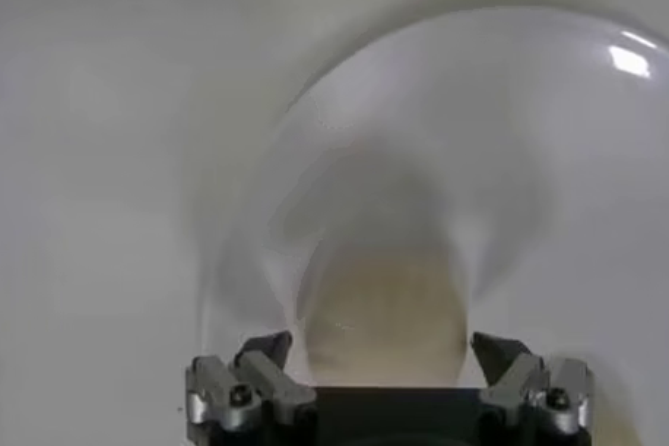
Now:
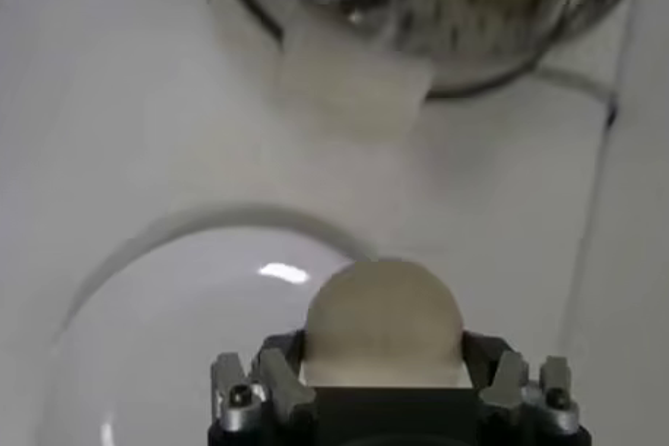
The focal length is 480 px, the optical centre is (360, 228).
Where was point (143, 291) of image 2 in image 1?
[293, 208]
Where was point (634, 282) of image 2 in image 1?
out of view
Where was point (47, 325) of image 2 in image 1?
[179, 312]
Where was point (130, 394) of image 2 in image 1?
[336, 370]
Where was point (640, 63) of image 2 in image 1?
out of view
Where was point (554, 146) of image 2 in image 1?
out of view
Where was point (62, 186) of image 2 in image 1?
[113, 105]
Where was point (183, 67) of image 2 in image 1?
out of view
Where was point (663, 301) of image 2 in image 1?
out of view
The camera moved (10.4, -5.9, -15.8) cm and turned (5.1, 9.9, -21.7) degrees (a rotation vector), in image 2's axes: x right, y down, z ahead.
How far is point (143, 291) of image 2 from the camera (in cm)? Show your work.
Same point in image 1: (293, 208)
Lens distortion: small
With the camera's turn undone = (293, 208) rotated by (-5.1, -9.9, 21.7) degrees = (212, 210)
Parallax in y = 210 - 291 = -81 px
Pixels from centre = 210 - 228 = -18 px
Depth = (focal length * move down - pixels from centre * move ahead) / parallax = (480 * (-5.9) - (-18) * (-15.8)) / (-81) = (-2832 - 284.4) / (-81) = -3116.4 / (-81) = 38.5 cm
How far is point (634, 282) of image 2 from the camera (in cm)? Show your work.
Same point in image 1: out of view, so can't triangulate
Estimated depth: about 43.7 cm
